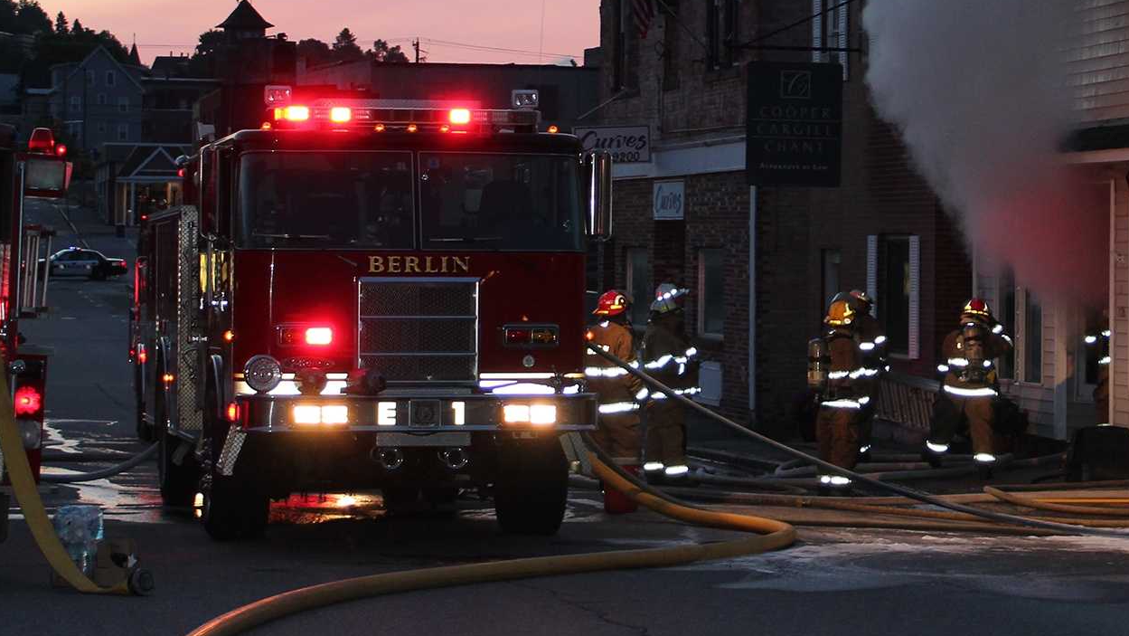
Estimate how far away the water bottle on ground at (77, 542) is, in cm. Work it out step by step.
Edges: (87, 503), (87, 575)
Real size: about 36.8 cm
Apparent size = 575 - 503 = 72 px
Focal length: about 2450 px
Depth = focal length * real size / apparent size = 2450 * 36.8 / 72 = 1252.2 cm
